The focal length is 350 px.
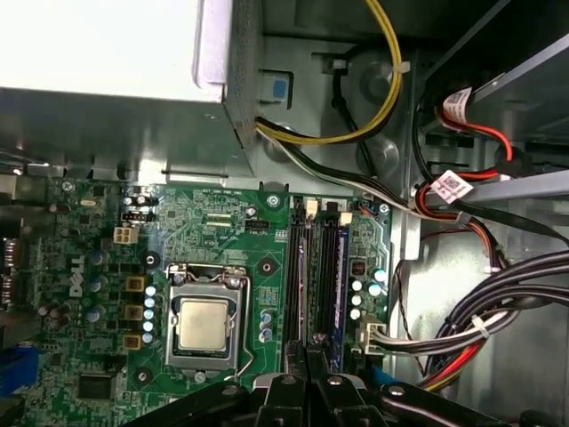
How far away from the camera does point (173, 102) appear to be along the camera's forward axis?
3.54 inches

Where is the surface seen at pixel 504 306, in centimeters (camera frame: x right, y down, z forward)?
(11.2, 4.4, 17.6)

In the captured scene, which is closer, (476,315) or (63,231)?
(476,315)

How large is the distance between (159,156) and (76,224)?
0.308 ft

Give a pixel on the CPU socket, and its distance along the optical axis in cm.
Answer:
(203, 323), 22.1 cm

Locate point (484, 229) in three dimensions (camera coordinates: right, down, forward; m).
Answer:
(0.116, 0.007, 0.202)

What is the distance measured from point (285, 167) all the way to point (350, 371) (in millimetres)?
138

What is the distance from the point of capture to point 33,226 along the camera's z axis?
22.2 cm

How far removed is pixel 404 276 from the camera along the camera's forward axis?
24.5 centimetres

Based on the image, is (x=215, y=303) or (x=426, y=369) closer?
(x=426, y=369)

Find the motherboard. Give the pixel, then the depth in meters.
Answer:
(222, 223), 0.229 meters

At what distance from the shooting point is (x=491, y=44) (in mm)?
165

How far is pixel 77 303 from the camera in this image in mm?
225

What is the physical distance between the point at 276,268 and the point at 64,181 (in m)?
0.148

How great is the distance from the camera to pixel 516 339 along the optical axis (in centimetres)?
25.2

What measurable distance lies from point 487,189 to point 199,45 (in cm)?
12.8

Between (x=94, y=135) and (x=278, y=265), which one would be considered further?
(x=278, y=265)

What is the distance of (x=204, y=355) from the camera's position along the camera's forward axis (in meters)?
0.222

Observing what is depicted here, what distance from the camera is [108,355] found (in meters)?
0.224
